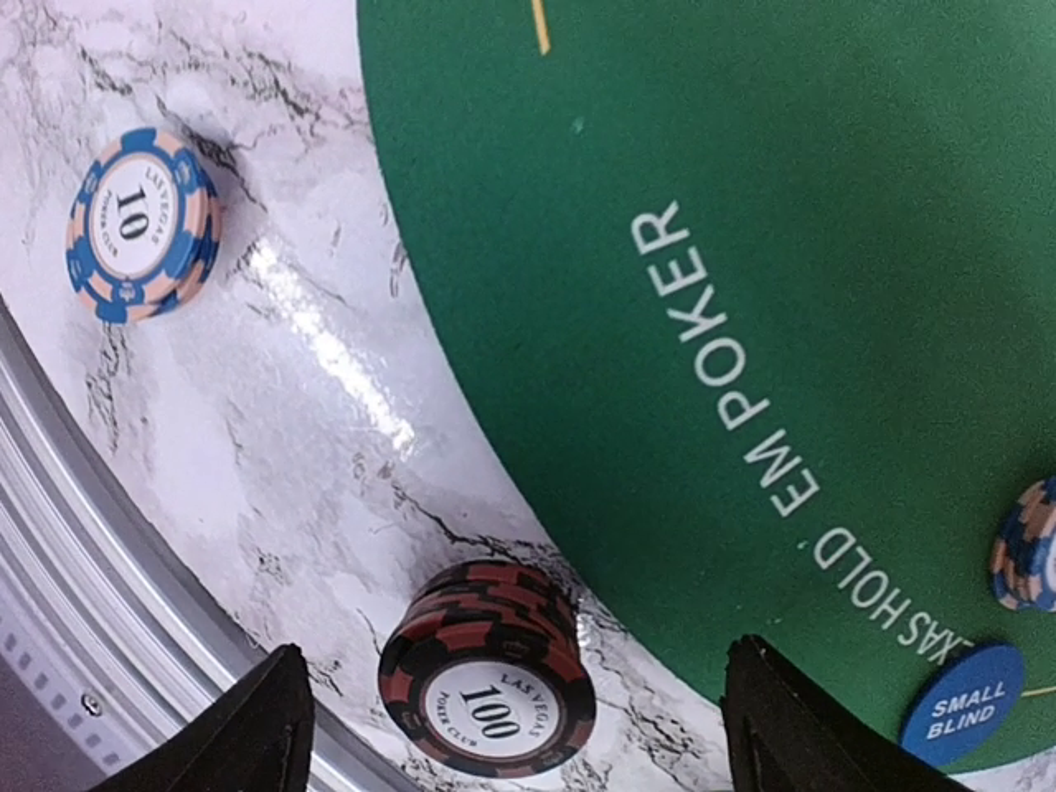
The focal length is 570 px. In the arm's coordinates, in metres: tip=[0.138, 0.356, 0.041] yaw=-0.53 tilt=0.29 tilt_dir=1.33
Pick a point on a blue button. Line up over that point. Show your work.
Blue button: at (966, 705)
Spot straight below the gripper: (520, 680)
Error right in the image ≈ 0.133 m
Error up in the image ≈ -0.046 m
Image right, in the arm's axes = (cos(yaw), sin(yaw)) = (cos(-0.53), sin(-0.53)) = (0.863, -0.506)
Image up, in the arm's axes = (-sin(yaw), cos(yaw)) = (0.506, 0.863)
Move = error right · image right + error up · image up = 0.133 · (0.863, -0.506) + (-0.046) · (0.506, 0.863) = (0.092, -0.107) m
New position = tip + move = (0.138, 0.356) + (0.092, -0.107) = (0.230, 0.249) m
Distance to move = √(0.092² + (-0.107)²) = 0.141 m
Lined up before the move (within 0.02 m)? 0.141 ≥ 0.02, so no
